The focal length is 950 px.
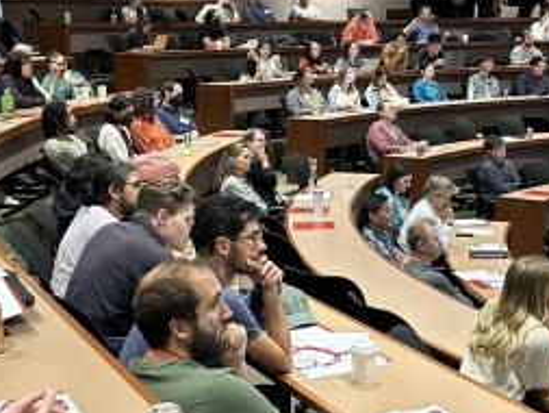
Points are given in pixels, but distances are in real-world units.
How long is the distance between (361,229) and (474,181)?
9.09 ft

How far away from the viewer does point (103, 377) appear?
7.67 feet

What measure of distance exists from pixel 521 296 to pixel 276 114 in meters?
8.07

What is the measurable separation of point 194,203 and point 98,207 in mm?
598

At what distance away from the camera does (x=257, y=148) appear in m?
7.79

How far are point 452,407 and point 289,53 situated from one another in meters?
10.4

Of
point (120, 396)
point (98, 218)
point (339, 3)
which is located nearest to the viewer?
point (120, 396)

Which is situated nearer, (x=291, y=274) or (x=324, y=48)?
(x=291, y=274)

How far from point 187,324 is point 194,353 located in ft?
0.26

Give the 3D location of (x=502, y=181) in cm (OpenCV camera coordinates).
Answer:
(226, -25, 938)

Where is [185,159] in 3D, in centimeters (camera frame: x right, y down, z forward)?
(-71, -37, 759)

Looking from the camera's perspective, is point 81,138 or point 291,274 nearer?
point 291,274

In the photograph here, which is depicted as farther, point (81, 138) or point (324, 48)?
point (324, 48)

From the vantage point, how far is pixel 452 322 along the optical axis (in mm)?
4507

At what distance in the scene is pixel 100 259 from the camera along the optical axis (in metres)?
3.55

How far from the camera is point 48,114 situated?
6843 millimetres

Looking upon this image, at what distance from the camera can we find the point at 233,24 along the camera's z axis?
44.9 feet

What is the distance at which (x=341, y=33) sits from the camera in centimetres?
1446

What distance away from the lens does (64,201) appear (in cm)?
535

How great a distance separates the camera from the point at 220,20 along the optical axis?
42.6 feet

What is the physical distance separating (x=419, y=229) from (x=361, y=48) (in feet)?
25.3

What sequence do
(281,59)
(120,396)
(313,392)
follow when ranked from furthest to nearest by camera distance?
1. (281,59)
2. (313,392)
3. (120,396)

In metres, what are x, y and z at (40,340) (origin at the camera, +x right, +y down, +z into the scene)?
(-0.63, 0.36, 2.59)
